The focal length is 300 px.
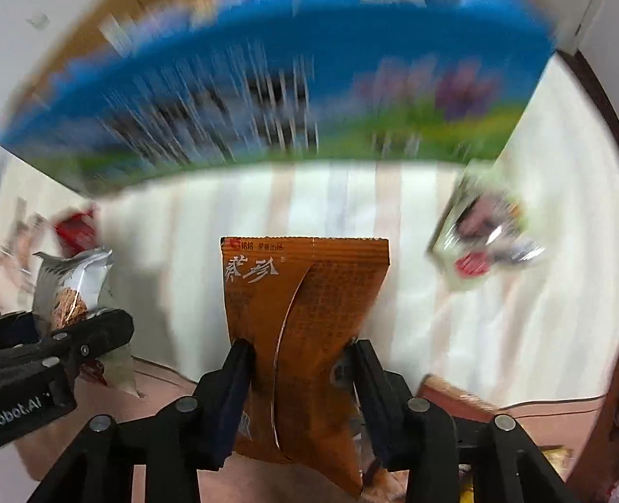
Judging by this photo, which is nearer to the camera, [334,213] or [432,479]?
[432,479]

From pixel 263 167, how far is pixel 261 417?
138mm

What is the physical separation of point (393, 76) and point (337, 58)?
0.078 feet

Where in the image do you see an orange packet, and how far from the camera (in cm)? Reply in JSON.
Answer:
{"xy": [303, 329], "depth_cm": 10.2}

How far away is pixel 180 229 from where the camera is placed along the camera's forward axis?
18.3 centimetres

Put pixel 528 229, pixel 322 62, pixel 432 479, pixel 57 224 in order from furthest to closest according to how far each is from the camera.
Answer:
pixel 57 224 > pixel 528 229 > pixel 322 62 > pixel 432 479

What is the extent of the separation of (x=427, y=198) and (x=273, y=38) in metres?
0.116

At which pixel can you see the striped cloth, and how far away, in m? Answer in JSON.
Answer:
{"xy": [352, 213], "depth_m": 0.164}

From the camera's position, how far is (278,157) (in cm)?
16.6

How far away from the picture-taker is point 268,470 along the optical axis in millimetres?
148

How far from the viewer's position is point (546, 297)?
132 millimetres

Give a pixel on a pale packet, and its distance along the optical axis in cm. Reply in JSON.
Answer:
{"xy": [485, 242], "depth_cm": 14.1}

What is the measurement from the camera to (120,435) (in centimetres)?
5.9

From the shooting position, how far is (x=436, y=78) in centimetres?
10.1

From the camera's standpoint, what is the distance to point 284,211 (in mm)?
171

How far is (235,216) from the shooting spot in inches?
6.93

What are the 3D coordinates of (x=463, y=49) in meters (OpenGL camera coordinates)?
(0.058, 0.077, -0.082)

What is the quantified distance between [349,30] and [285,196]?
104 mm

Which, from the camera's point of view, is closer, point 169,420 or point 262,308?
point 169,420

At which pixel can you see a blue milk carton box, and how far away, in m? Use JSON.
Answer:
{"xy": [279, 92], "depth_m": 0.118}

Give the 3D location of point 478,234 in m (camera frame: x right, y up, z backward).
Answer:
(0.092, 0.011, -0.144)
